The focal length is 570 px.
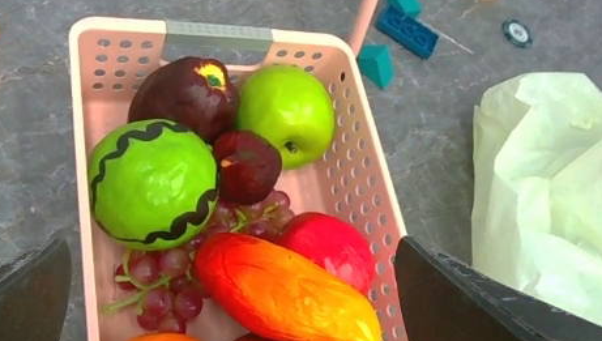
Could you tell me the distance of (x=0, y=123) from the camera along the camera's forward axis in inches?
15.26

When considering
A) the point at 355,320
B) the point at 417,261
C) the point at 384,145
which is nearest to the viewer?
the point at 417,261

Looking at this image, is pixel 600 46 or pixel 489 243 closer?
pixel 489 243

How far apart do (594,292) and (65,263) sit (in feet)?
1.185

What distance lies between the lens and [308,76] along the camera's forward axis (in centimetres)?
42.2

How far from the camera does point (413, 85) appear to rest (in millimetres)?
579

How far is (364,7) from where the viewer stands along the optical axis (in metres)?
0.493

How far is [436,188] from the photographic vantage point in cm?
52.9

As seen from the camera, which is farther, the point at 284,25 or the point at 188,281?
the point at 284,25

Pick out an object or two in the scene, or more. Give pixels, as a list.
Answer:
- pink basket (84,127)

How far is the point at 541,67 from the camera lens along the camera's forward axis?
0.678 metres

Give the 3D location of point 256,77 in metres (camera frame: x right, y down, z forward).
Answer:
(-0.033, -0.067, 0.412)

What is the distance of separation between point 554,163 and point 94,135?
354mm

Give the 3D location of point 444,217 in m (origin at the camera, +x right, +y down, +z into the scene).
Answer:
(0.125, 0.042, 0.517)

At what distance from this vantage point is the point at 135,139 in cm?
31.4

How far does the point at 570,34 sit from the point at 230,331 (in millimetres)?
585

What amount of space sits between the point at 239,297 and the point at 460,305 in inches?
8.42

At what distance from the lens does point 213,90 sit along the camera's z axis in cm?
37.4
